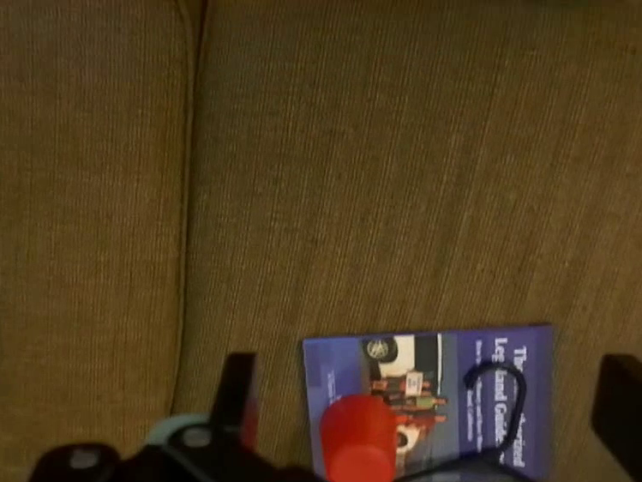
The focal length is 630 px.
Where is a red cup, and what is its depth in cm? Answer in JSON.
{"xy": [358, 418], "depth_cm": 56.2}
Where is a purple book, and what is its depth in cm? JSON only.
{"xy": [405, 367], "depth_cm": 59.4}
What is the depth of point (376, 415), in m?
0.568
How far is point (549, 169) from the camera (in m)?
0.548
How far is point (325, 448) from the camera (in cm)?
56.2
